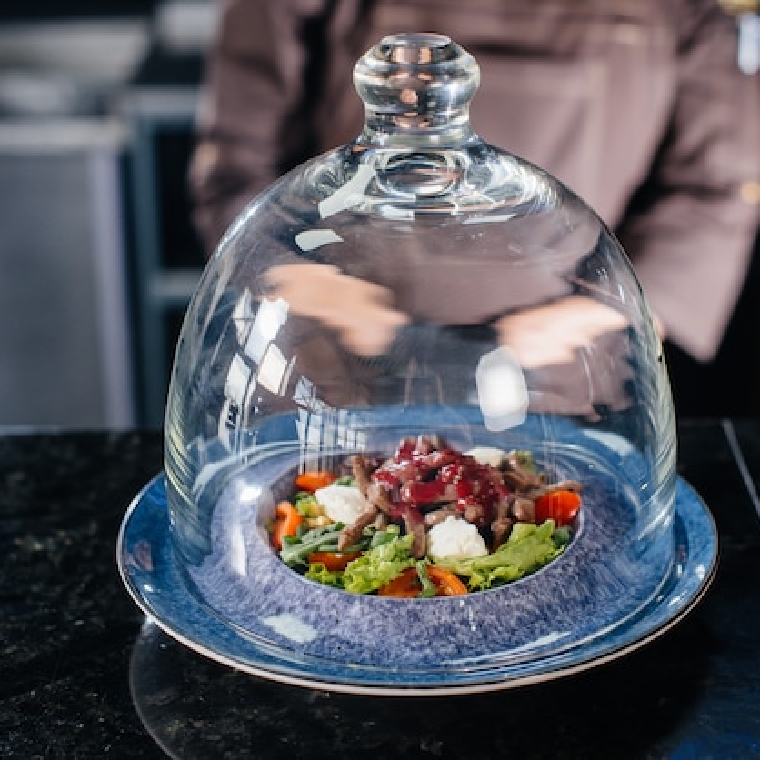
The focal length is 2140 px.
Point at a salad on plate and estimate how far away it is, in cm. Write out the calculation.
Position in the image: (426, 519)
Edges: (270, 530), (579, 511)
Size in the image = √((579 − 270)² + (530 − 511)²) = 310 px
Real size ≈ 14.8 cm
Depth = focal length × real size / size in the image = 2140 × 14.8 / 310 = 102.2 cm
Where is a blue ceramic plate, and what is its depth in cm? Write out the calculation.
Position in the image: (400, 666)
Edges: (150, 617), (700, 595)
Size in the image = √((700 − 150)² + (617 − 595)²) = 550 px
Real size ≈ 25.5 cm
Depth = focal length × real size / size in the image = 2140 × 25.5 / 550 = 99.2 cm
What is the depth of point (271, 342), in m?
1.038
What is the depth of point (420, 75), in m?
1.007
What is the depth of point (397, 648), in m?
0.977
